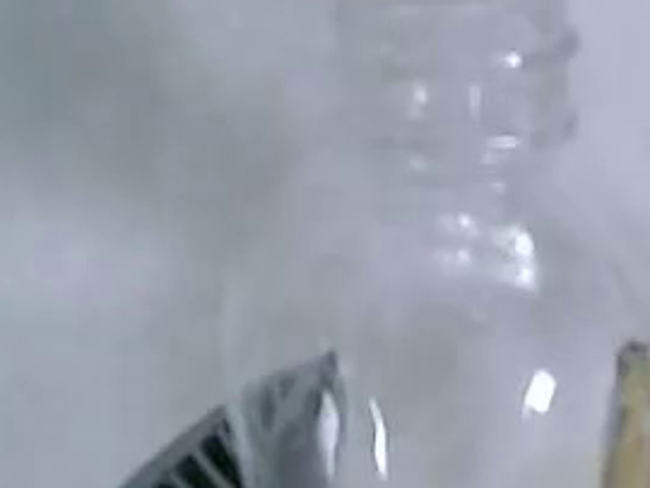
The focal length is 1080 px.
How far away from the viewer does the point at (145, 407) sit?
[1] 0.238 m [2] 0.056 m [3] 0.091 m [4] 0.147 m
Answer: [4]
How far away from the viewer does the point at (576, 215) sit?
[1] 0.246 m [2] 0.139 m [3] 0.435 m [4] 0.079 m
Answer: [2]
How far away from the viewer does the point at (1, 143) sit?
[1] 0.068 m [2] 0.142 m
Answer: [2]
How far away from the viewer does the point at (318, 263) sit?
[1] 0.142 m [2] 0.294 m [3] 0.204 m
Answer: [1]
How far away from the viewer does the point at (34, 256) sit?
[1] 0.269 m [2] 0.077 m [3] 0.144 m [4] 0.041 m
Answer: [3]
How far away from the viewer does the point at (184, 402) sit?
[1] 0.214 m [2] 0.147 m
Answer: [2]
